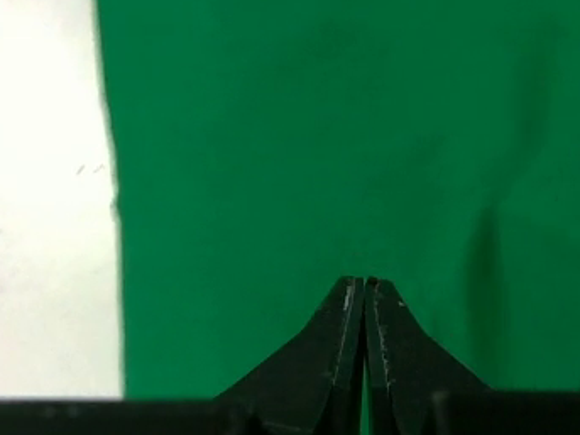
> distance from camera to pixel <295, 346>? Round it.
That's 10 cm.
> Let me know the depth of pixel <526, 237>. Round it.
The camera is 23 cm from pixel <526, 237>.
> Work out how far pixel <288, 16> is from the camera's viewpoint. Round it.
Estimated at 24 cm.
